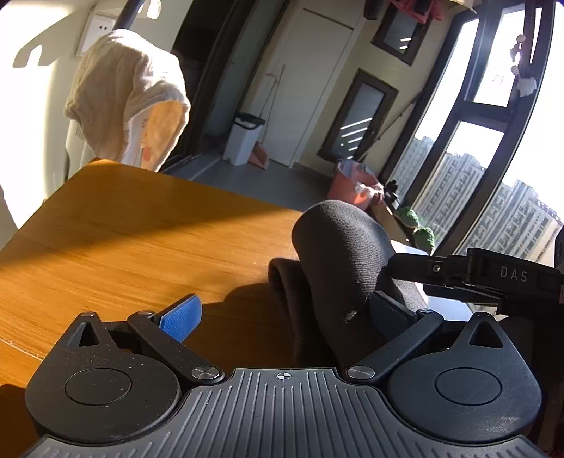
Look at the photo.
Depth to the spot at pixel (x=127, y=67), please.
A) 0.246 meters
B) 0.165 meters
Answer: A
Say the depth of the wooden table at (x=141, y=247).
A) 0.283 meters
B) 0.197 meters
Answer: B
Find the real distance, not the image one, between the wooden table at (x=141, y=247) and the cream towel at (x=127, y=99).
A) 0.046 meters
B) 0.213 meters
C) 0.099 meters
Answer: B
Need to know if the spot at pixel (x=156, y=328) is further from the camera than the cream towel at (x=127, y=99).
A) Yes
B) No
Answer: B
